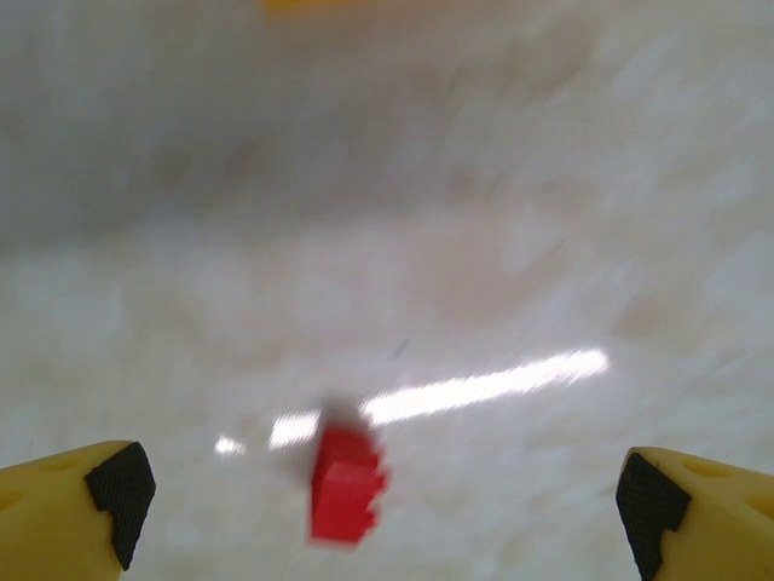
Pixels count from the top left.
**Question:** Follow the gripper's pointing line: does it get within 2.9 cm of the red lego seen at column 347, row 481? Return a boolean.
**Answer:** false

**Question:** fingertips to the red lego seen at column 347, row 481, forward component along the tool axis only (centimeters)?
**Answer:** 5.4 cm

